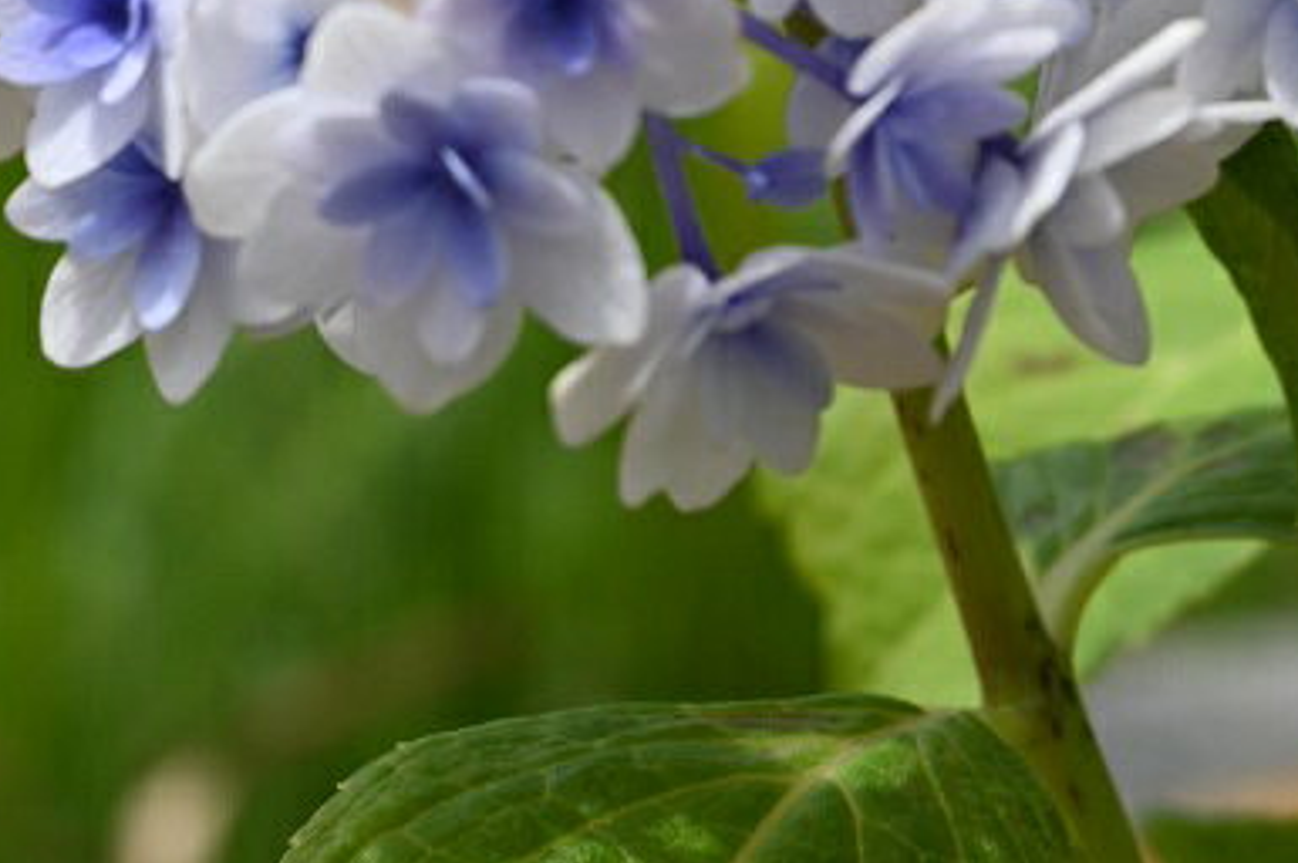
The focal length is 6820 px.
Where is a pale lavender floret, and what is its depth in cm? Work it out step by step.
Position in the image: (413, 210)
Edge pixels: (227, 123), (635, 325)
Apparent span = √((635 − 227)² + (325 − 123)²) = 455 px
Physical span ≈ 3.5 cm
Distance = focal length × physical span ÷ apparent span = 6820 × 3.5 ÷ 455 = 52.5 cm
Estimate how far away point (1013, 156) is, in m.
0.533
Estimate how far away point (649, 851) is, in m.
0.595
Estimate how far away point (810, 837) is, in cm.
59.0
